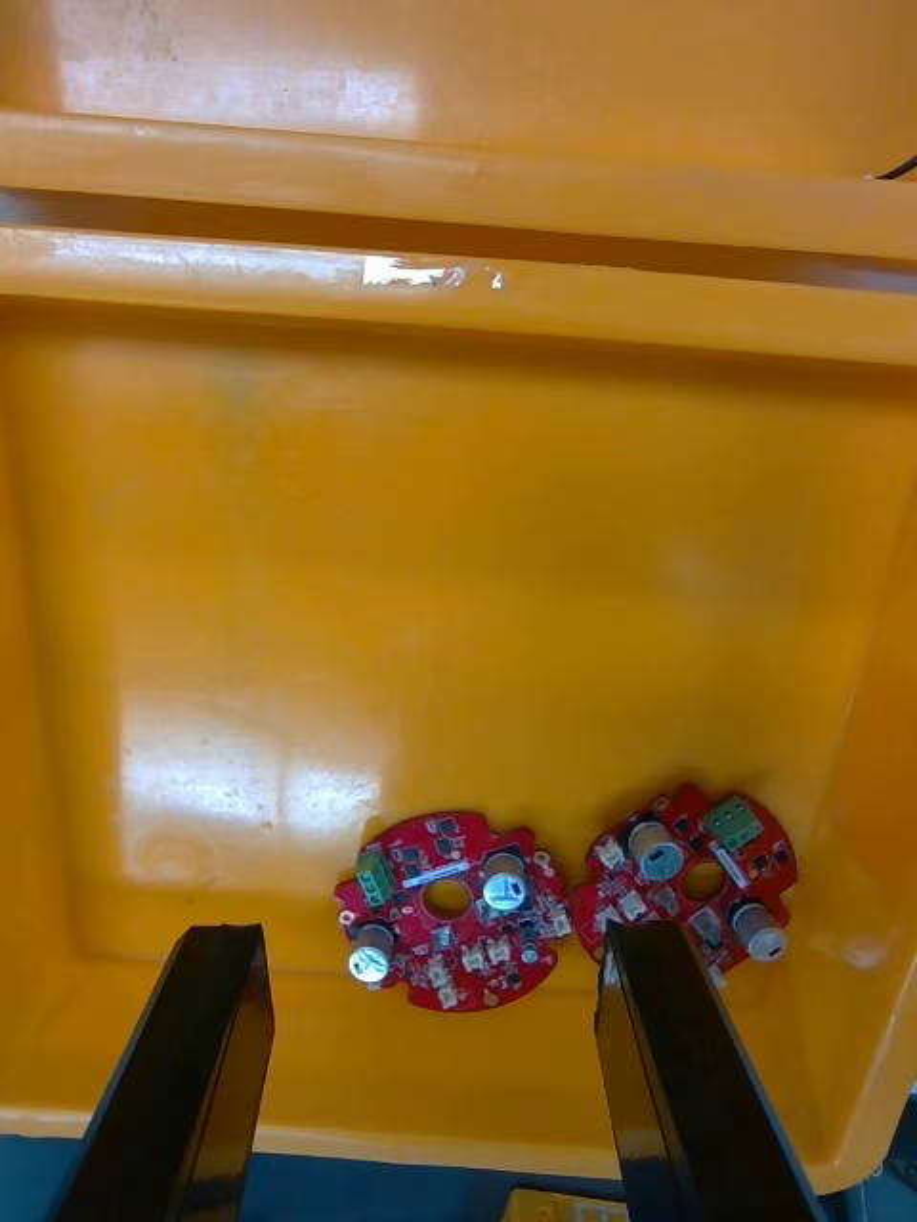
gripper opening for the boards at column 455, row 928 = 91 mm
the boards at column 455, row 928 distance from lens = 302 mm
